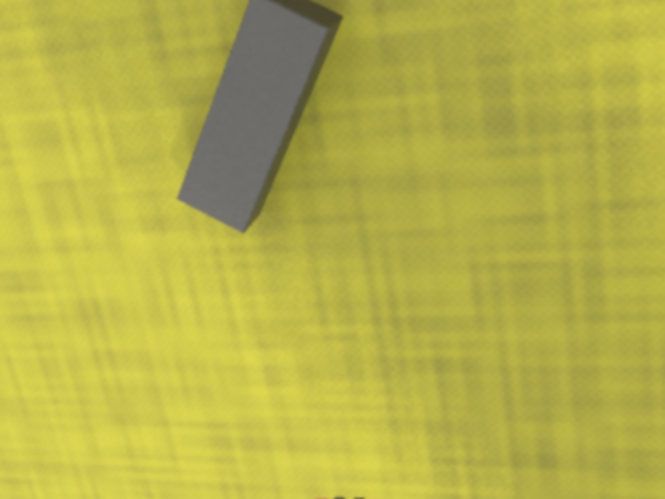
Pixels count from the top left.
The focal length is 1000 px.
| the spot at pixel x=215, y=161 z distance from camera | 9 inches |
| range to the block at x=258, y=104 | 9 inches |
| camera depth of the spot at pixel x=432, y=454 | 10 inches |
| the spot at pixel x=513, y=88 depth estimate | 9 inches |
